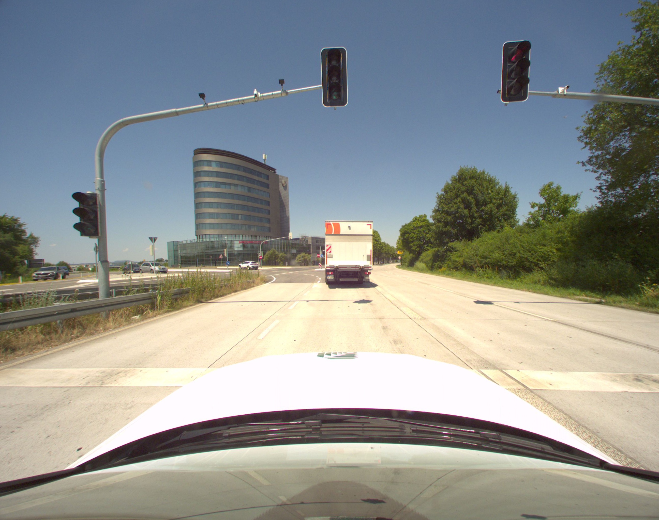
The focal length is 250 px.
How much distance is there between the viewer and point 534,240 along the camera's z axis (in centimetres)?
1668

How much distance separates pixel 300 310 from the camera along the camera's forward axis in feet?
24.7

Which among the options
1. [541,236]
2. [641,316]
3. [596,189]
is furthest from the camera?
[541,236]

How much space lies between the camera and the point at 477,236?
98.6 ft

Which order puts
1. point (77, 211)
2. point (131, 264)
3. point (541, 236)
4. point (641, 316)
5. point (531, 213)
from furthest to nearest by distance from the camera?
point (131, 264) → point (531, 213) → point (541, 236) → point (641, 316) → point (77, 211)

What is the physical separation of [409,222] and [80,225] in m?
54.0

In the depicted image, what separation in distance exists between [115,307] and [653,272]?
19.6 meters

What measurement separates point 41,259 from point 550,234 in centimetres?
8484

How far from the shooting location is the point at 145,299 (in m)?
7.30

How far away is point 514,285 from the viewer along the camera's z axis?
14.4 meters

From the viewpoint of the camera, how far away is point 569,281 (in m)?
13.4

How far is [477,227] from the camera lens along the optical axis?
3016 cm

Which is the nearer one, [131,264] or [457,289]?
[457,289]

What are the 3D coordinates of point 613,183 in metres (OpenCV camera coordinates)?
(12.33, -3.29, 10.87)

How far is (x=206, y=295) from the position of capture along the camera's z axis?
32.6 feet

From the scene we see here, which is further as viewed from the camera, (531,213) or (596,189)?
(531,213)

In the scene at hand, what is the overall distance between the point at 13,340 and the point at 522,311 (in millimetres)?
12079

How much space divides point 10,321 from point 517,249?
75.6 ft

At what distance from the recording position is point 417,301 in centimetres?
906

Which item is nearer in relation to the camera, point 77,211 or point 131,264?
point 77,211

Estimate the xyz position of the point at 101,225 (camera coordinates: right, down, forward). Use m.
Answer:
(-6.25, -0.88, 6.61)

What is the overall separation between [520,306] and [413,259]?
48047 mm

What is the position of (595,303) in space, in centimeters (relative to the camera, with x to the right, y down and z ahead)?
(944, 160, 890)
